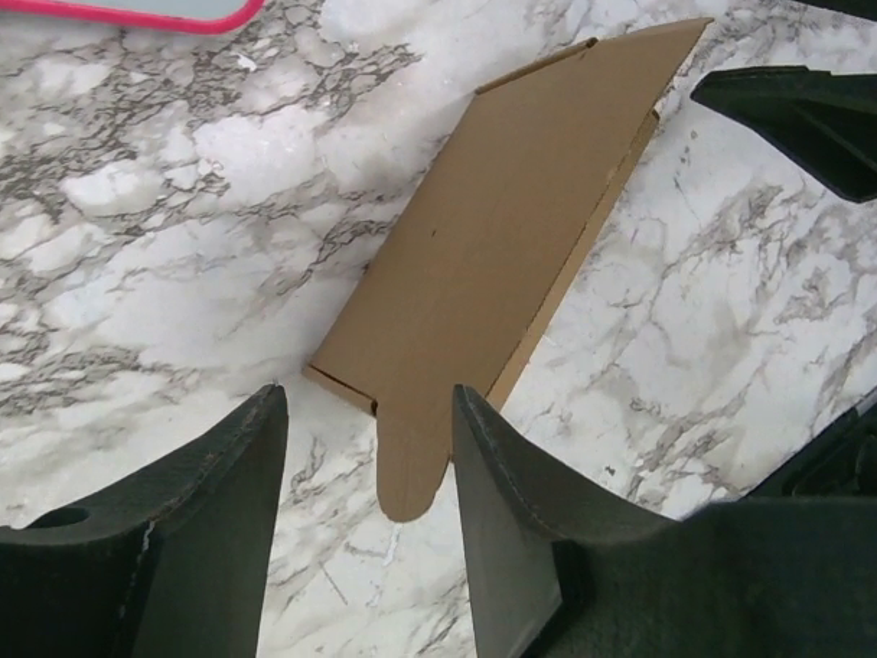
The straight-line distance between the gripper tips and the cardboard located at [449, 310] is 0.10 m.
